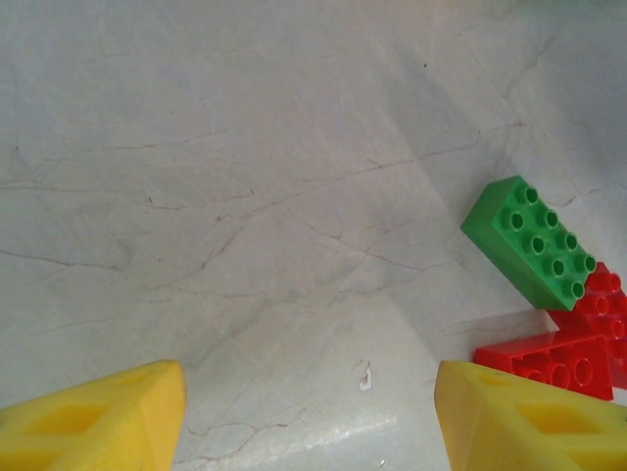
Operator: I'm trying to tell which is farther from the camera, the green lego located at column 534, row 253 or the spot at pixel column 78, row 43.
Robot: green lego located at column 534, row 253
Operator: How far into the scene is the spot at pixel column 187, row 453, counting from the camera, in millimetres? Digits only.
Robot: 132
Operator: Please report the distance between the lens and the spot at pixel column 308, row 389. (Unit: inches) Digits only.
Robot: 5.9
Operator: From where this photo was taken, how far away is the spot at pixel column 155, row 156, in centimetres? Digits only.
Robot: 13.8
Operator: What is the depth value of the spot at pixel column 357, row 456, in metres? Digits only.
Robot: 0.155
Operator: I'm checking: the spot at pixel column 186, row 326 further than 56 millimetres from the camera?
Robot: Yes.
